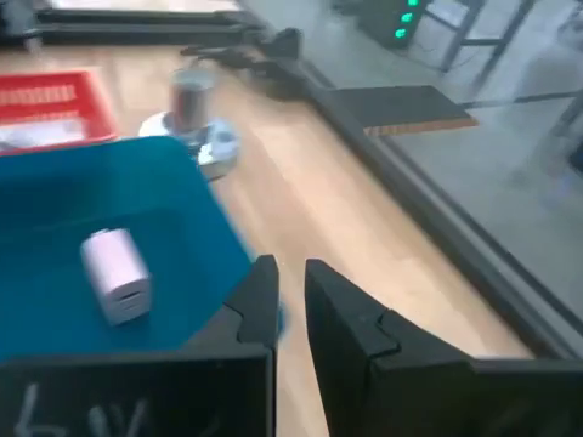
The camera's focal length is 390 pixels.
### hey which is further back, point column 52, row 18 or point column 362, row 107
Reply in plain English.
Point column 362, row 107, by depth.

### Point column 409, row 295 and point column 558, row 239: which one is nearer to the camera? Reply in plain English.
The nearer one is point column 409, row 295.

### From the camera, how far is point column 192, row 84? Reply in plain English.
That's 340 mm.

